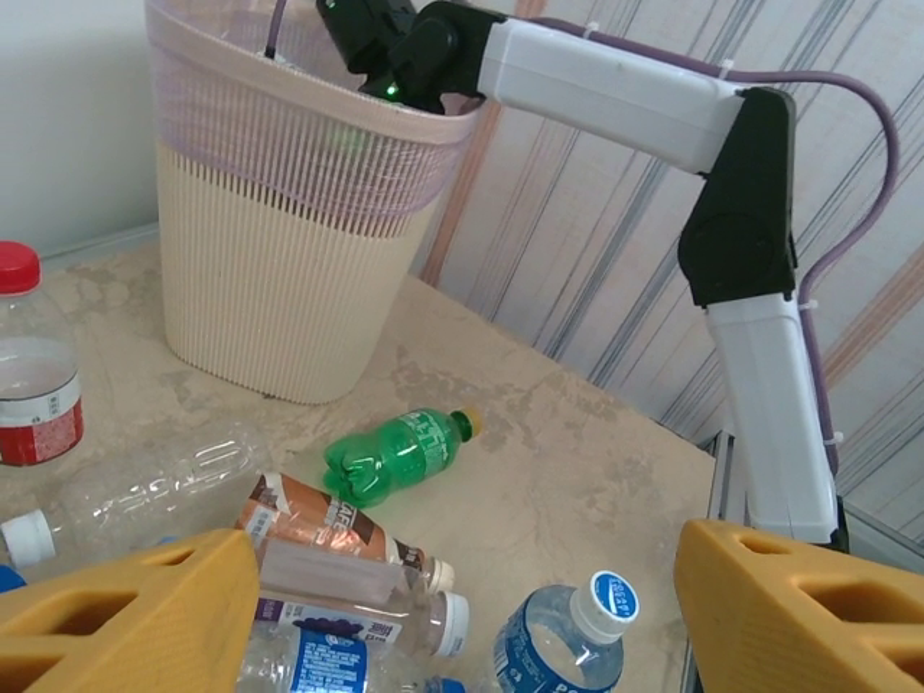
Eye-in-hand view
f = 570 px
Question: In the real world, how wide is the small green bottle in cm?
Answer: approximately 5.6 cm

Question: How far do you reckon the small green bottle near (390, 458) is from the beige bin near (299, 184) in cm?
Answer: approximately 22.4 cm

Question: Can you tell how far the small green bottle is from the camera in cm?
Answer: approximately 46.1 cm

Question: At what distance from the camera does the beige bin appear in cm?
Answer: approximately 40.0 cm

